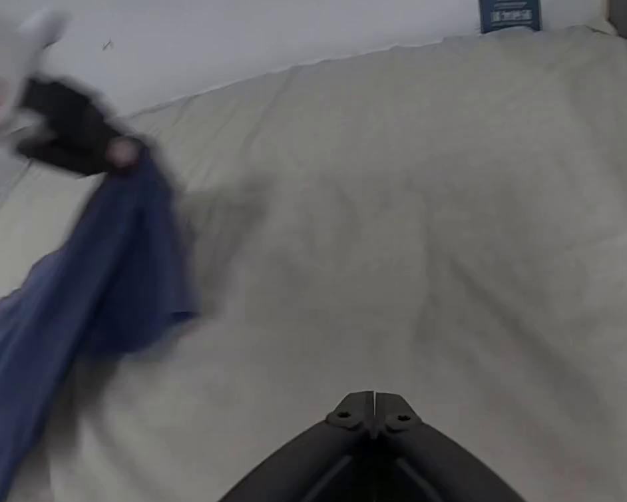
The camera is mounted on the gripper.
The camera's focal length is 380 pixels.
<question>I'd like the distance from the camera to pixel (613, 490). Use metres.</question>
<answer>0.14m</answer>
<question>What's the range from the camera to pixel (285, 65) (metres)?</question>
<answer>1.06m</answer>
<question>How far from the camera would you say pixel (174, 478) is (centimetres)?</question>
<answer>23cm</answer>
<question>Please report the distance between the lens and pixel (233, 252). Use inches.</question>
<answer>15in</answer>
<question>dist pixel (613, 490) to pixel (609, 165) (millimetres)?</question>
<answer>316mm</answer>
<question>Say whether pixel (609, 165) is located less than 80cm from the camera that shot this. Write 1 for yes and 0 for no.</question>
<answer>1</answer>
